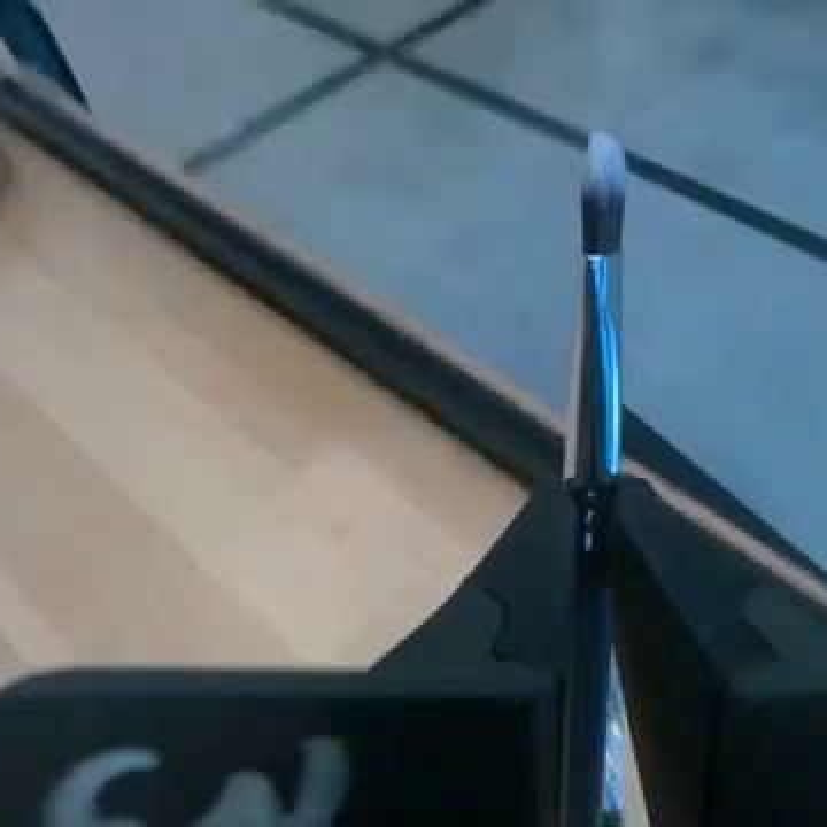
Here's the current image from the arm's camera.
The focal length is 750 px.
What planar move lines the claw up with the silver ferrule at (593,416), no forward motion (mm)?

I'd say 1 mm to the right and 19 mm up.

